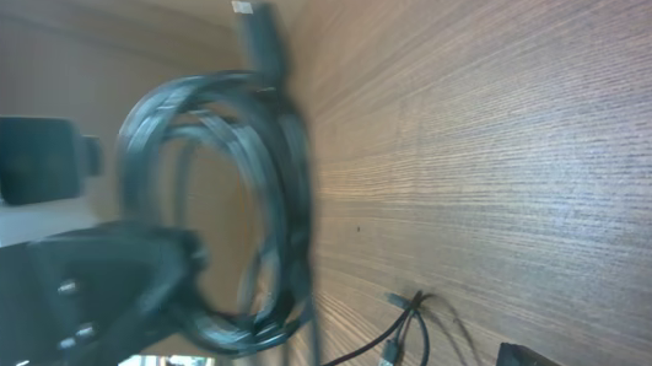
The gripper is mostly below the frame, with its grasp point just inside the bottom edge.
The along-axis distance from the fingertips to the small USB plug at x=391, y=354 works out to 20 centimeters.
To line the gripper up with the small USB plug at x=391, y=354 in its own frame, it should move 7 centimeters right and 18 centimeters down.
